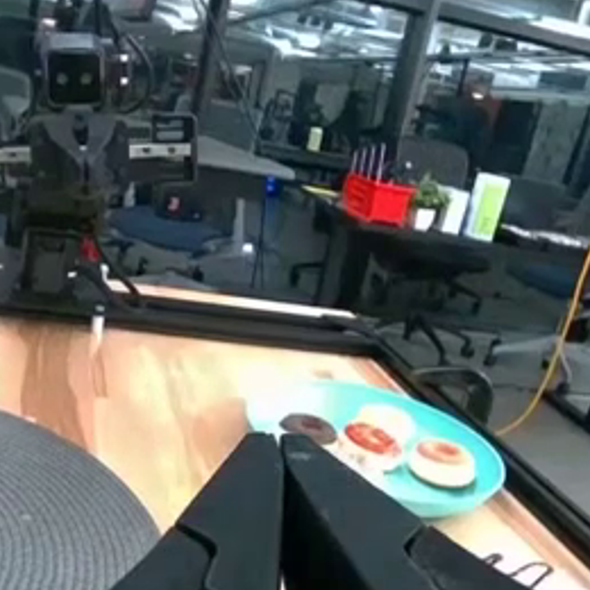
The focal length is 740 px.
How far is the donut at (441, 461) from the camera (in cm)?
53.8
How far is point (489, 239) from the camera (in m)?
2.711
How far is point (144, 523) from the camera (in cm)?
44.3
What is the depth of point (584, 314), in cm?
357.5
